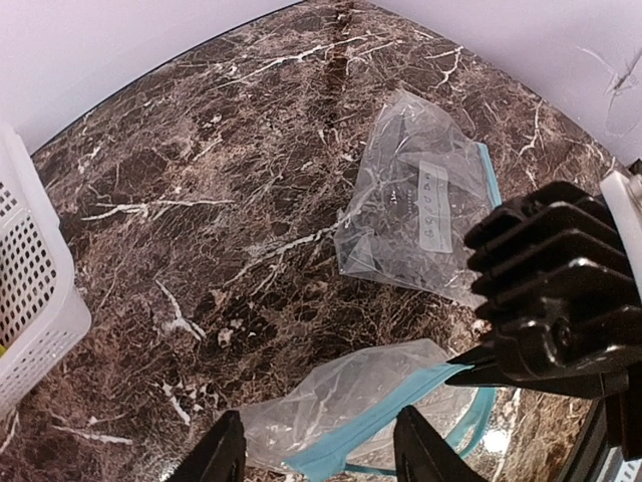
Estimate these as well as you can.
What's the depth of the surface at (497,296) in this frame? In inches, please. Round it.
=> 2 in
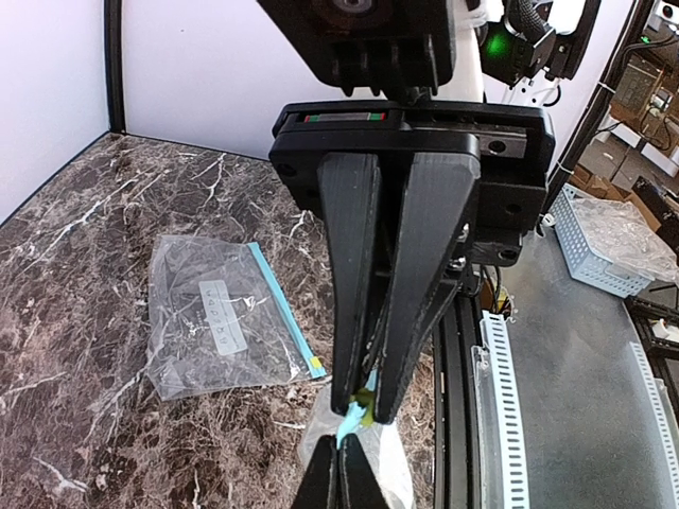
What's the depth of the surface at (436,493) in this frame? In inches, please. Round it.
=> 12 in
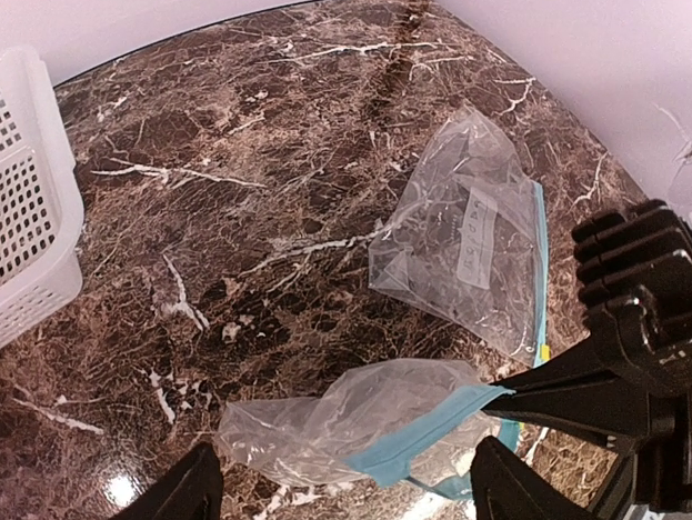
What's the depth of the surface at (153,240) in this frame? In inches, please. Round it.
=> 11 in
